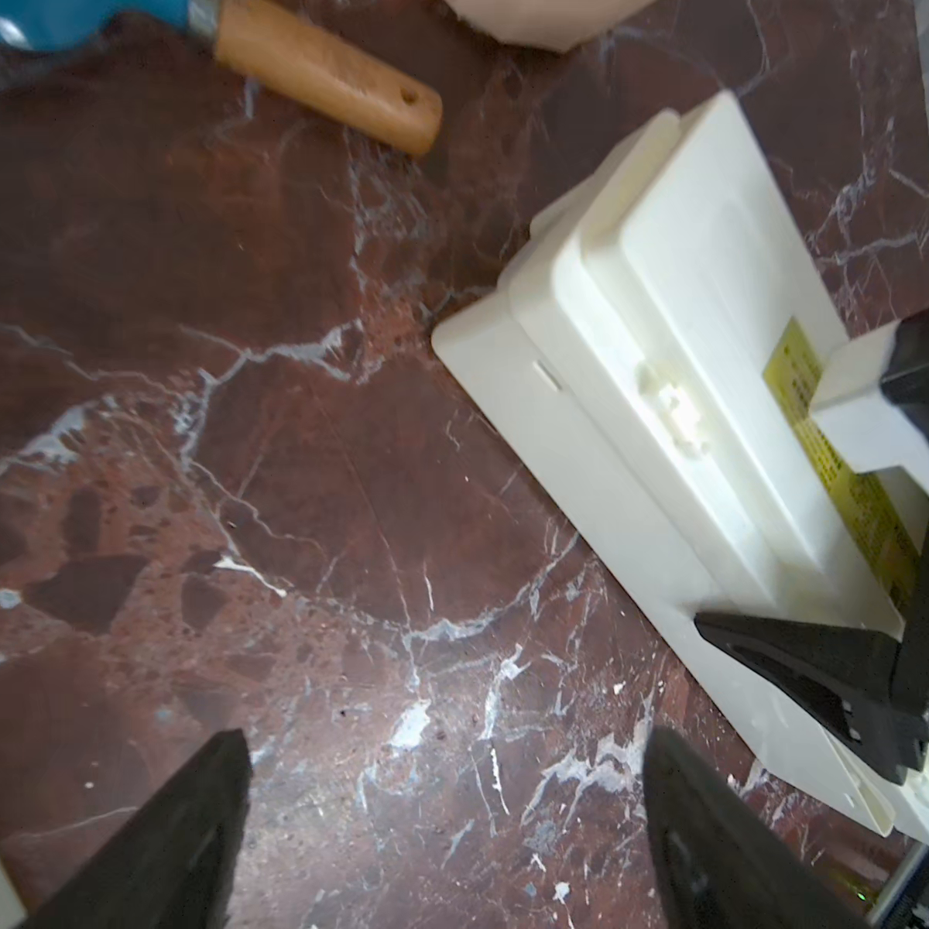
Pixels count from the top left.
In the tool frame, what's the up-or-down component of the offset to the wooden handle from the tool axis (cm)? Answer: 12.2 up
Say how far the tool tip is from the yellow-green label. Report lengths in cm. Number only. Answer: 16.2
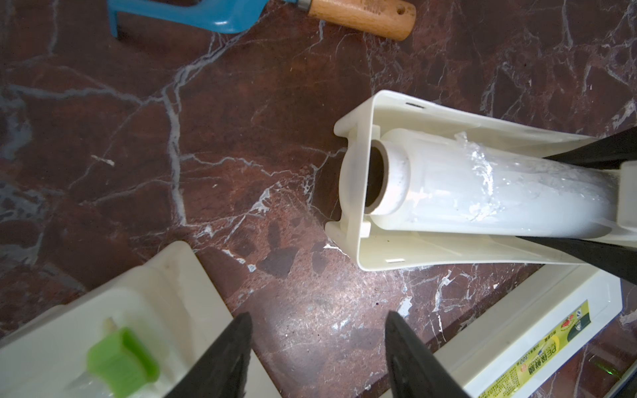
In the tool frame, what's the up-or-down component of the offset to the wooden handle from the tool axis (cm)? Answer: 12.2 up
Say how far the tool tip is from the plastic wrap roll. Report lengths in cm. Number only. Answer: 9.2
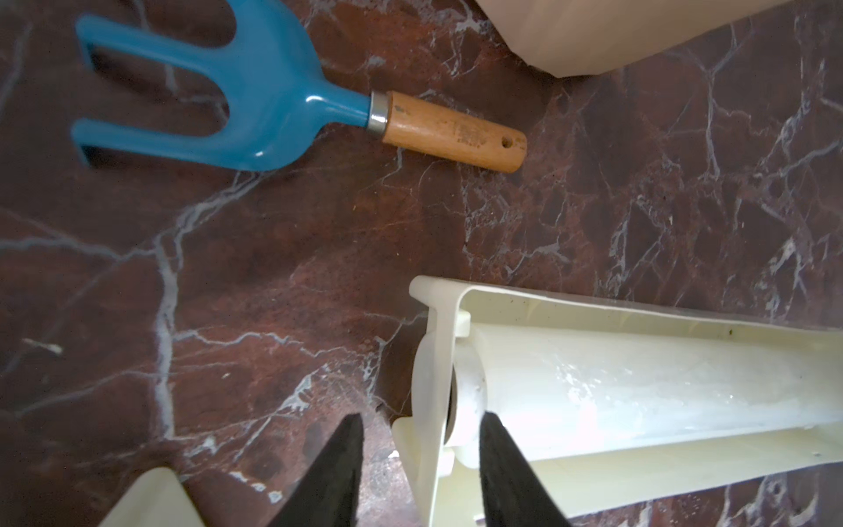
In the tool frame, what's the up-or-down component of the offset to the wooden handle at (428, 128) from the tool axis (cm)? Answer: 7.7 up
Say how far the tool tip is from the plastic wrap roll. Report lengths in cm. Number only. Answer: 7.7
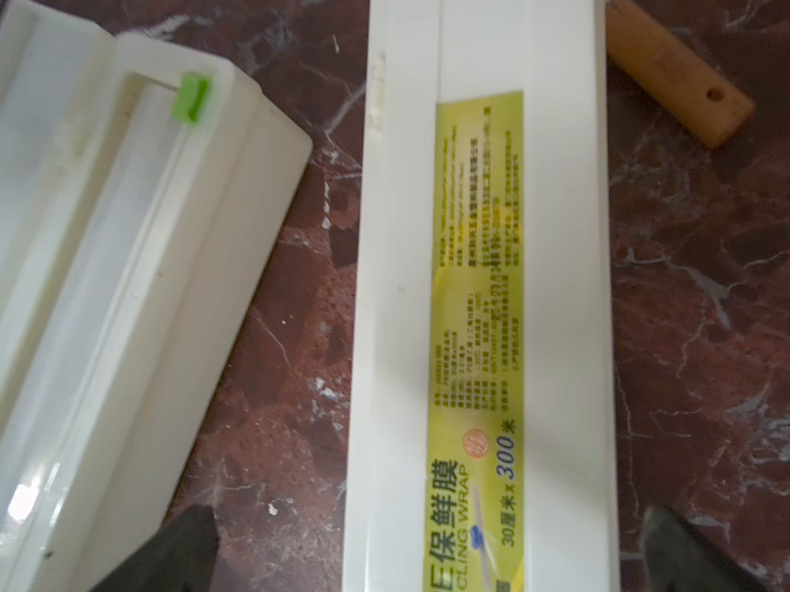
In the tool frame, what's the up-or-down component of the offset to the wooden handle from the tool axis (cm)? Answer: 8.4 up
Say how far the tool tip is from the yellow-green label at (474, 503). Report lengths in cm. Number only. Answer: 4.0
